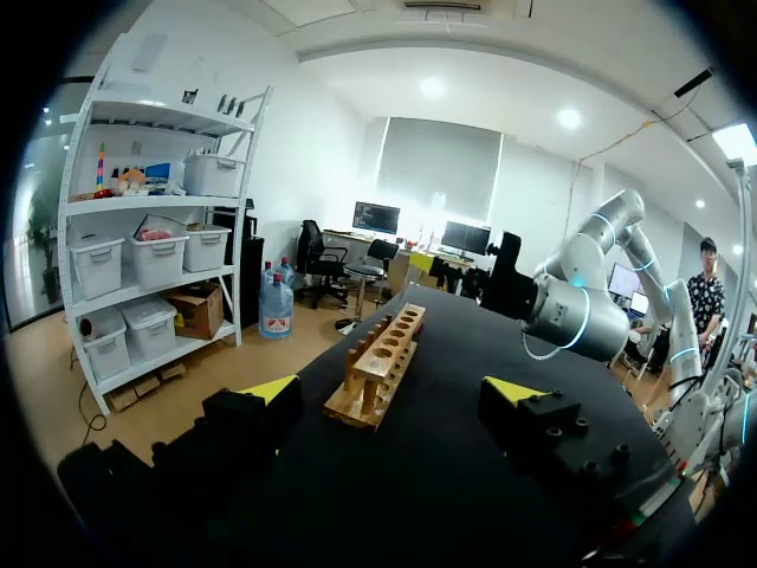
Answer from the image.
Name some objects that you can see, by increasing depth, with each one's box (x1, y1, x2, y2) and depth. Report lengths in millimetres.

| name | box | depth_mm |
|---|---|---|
| wooden test tube rack | [324, 304, 425, 431] | 247 |
| white plastic bin | [183, 154, 245, 198] | 949 |
| white plastic bin | [183, 226, 231, 272] | 1075 |
| brown cardboard box | [164, 283, 224, 340] | 1112 |
| blue water bottle | [259, 272, 293, 338] | 1654 |
| black office chair | [335, 239, 399, 335] | 2075 |
| black office chair | [296, 220, 348, 309] | 2504 |
| computer monitor | [441, 221, 491, 254] | 2728 |
| computer monitor | [352, 201, 400, 234] | 2999 |

